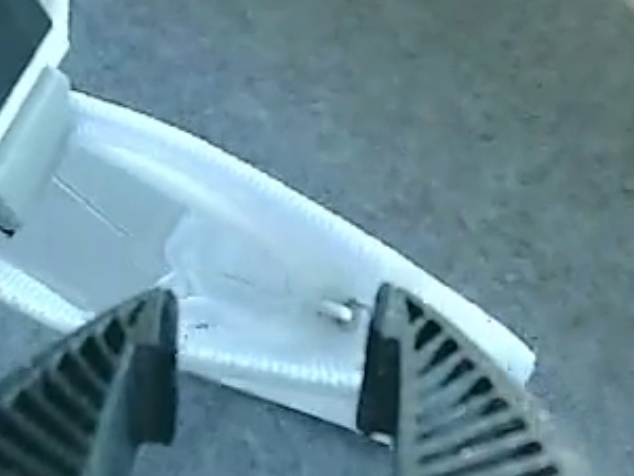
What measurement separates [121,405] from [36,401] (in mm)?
11

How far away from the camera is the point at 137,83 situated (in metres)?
0.48

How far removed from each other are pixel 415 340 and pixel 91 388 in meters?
0.04

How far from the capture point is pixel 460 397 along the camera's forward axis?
10.8 centimetres

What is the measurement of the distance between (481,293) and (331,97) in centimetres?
13.8

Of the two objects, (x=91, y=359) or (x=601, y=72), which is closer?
(x=91, y=359)

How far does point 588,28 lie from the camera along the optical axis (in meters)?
0.56

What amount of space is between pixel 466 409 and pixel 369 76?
1.359 feet

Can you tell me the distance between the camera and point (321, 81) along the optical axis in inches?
19.71

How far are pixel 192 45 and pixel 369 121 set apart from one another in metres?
0.11

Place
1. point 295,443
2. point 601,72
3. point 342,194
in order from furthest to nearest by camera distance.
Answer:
point 601,72 > point 342,194 > point 295,443

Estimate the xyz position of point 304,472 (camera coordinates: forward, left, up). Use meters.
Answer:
(0.348, 0.005, -0.082)

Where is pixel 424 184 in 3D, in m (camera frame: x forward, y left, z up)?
(0.455, -0.051, 0.026)

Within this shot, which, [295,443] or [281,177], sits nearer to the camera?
[295,443]

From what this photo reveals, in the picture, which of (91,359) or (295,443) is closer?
(91,359)

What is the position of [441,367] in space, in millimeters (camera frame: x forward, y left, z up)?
(113, -14, -15)

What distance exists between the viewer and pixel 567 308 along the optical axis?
0.41 m

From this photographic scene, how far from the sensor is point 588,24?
1.834ft

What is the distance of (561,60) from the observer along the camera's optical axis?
0.53 m

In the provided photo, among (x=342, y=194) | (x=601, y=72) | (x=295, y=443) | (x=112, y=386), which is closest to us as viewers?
(x=112, y=386)

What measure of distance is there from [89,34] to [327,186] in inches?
6.58

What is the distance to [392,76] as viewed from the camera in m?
0.51

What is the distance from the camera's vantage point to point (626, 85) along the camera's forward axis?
523mm
